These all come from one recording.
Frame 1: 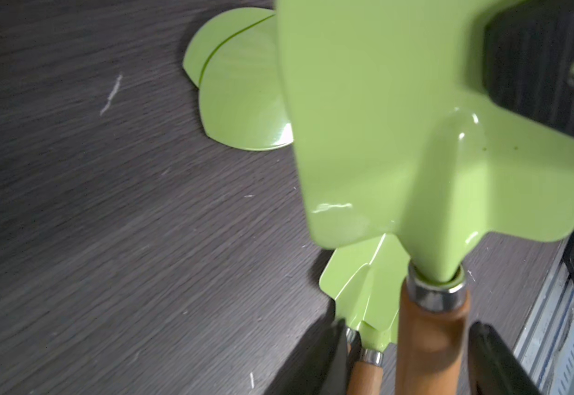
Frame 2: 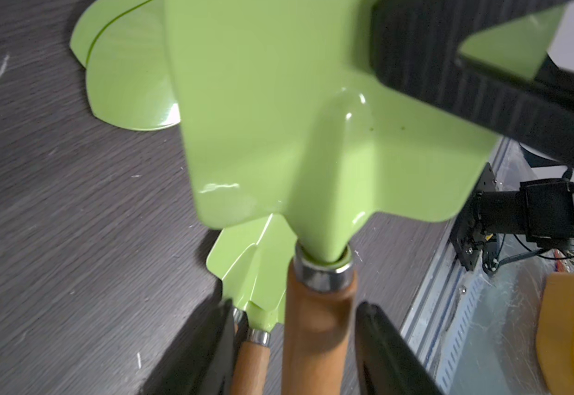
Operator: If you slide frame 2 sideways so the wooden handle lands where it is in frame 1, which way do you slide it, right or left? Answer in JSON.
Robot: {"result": "right"}
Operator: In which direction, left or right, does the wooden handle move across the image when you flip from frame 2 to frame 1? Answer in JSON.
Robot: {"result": "right"}
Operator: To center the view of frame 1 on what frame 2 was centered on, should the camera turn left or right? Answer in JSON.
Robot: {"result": "right"}
